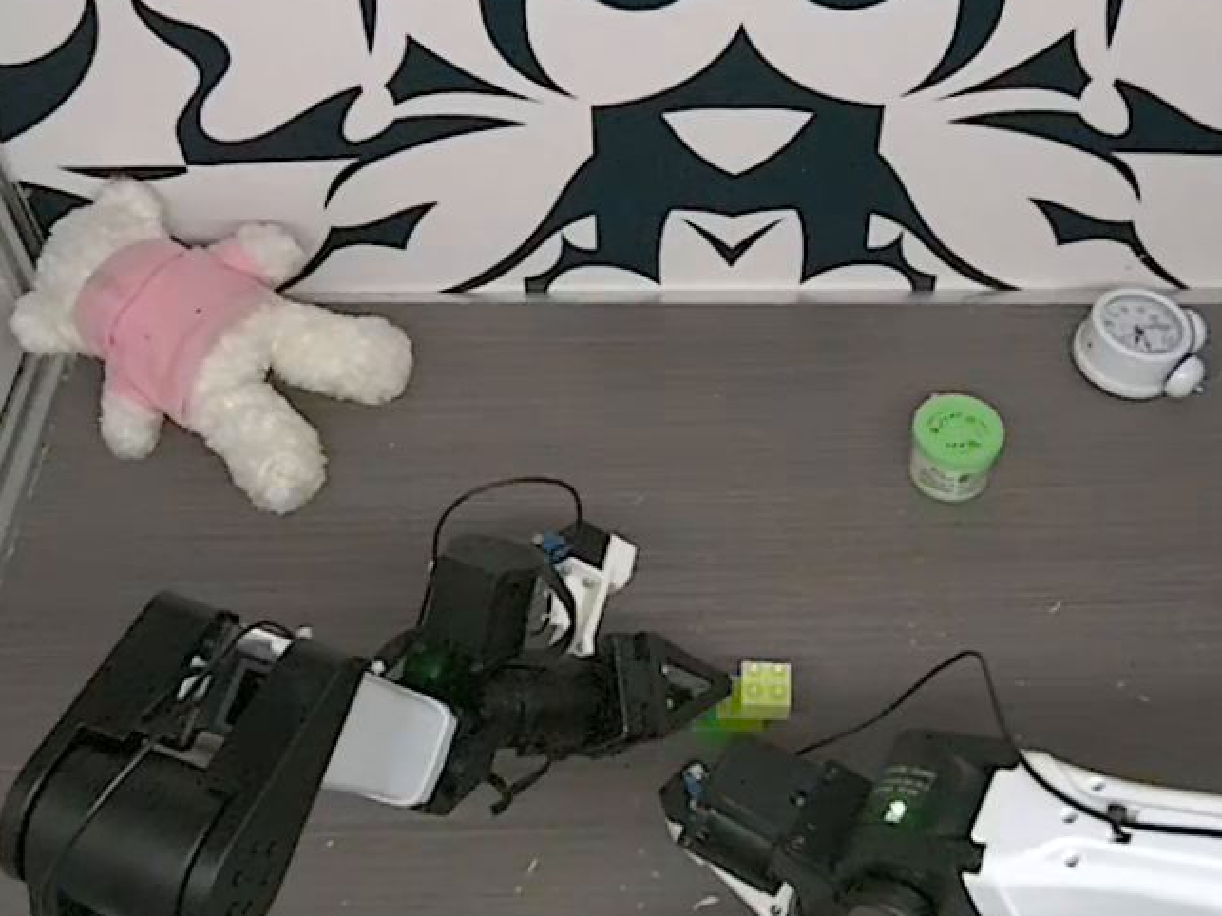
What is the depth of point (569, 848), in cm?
92.5
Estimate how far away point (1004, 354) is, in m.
1.204
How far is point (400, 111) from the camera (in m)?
1.136
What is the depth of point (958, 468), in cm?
107.3
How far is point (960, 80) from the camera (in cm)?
111.6
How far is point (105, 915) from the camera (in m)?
0.530
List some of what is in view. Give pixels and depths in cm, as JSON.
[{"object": "green lidded jar", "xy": [956, 436], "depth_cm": 108.0}, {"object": "small white alarm clock", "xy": [1143, 343], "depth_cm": 115.6}, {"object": "white plush toy pink shirt", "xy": [177, 327], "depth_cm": 108.0}]
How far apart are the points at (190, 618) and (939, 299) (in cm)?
83.3
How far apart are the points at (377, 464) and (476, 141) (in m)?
0.270
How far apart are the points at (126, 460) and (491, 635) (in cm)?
44.0
